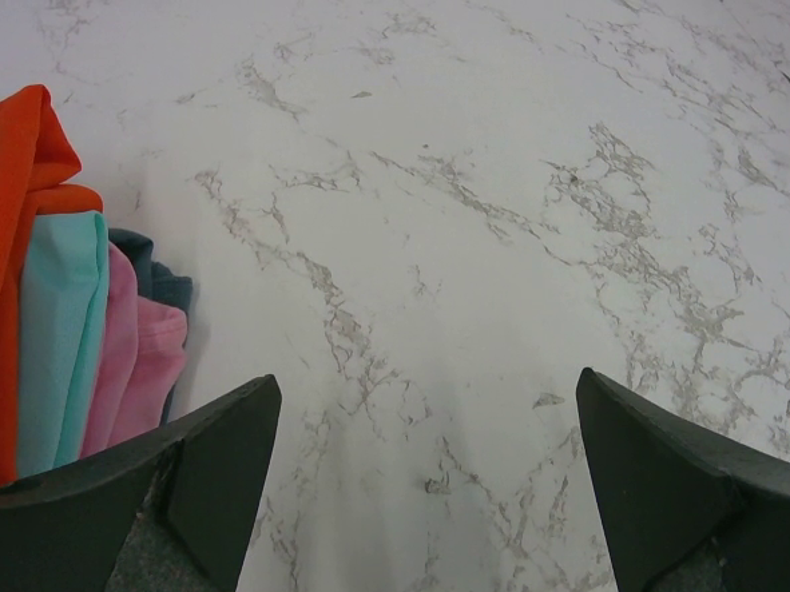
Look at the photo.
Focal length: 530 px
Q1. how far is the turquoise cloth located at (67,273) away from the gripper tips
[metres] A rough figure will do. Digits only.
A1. 0.13

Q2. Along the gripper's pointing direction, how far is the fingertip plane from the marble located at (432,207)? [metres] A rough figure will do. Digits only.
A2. 0.15

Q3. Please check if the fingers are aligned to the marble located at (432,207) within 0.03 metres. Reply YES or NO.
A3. NO

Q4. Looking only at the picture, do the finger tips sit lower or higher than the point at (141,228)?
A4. lower

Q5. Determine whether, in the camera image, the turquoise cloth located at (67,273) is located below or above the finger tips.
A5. above

